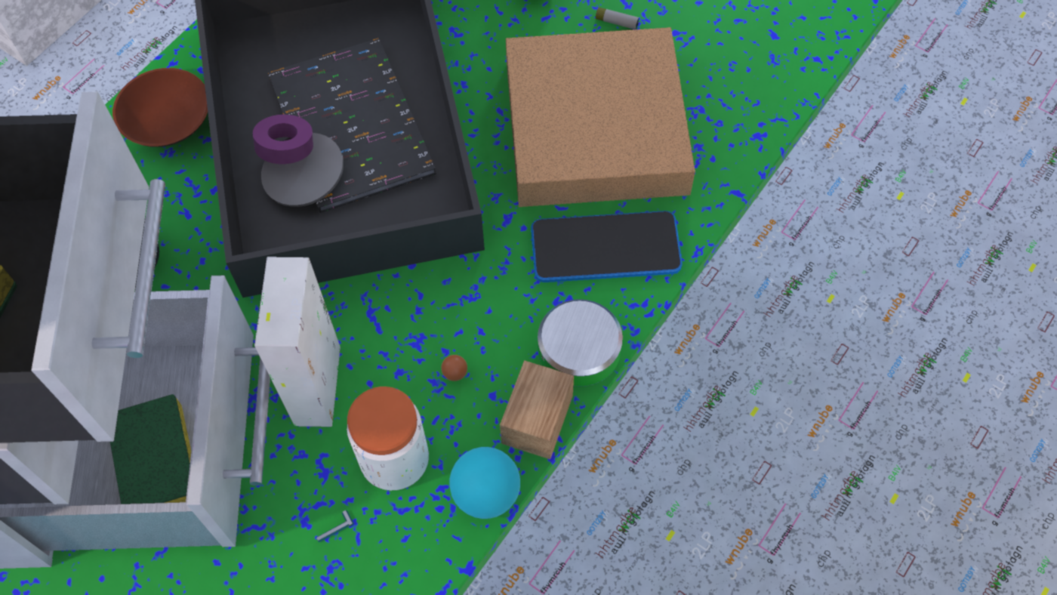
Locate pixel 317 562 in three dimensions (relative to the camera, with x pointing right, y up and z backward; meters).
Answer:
(-0.199, -0.250, -1.131)

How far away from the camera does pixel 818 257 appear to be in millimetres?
2279

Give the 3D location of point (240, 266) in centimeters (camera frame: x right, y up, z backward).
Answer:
(-29.0, 3.2, -120.6)

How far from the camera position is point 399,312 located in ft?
4.109

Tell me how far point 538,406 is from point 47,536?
0.464 meters

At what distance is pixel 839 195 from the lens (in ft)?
7.686

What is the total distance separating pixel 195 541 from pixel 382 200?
0.414 m

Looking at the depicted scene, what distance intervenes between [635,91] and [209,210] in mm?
485

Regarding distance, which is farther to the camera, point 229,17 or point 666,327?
point 666,327

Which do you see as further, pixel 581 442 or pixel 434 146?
pixel 581 442

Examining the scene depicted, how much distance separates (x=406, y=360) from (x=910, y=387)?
4.055ft

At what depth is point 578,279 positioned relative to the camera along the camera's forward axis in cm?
126.5

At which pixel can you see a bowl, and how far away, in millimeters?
[161,107], 1372 millimeters

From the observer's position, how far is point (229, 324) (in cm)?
113.1

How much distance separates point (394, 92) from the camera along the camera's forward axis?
1366 millimetres

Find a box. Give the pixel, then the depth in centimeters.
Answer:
[298, 341], 103.0 centimeters

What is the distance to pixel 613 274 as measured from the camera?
1.262 metres

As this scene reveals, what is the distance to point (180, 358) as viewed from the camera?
3.999ft

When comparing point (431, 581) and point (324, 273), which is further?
point (324, 273)
